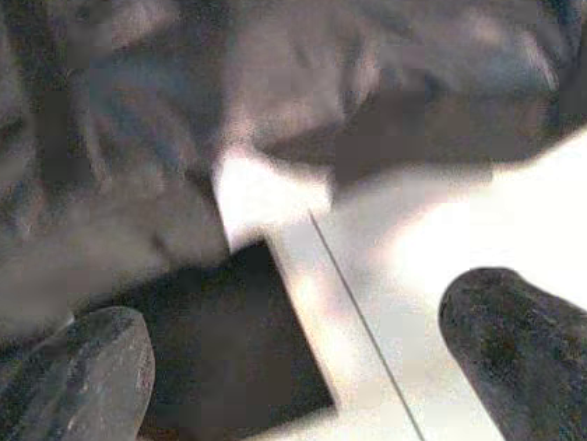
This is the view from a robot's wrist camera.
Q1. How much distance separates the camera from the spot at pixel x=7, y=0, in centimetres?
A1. ~18.8 centimetres.

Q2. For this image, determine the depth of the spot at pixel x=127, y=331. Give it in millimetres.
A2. ~90 millimetres.

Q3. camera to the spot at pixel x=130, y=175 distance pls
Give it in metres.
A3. ~0.167 metres.

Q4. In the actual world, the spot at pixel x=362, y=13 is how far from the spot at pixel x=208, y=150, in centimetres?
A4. ~6.4 centimetres.

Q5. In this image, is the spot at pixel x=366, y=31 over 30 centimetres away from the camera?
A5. No.

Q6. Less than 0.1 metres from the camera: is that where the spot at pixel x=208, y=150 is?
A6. No.

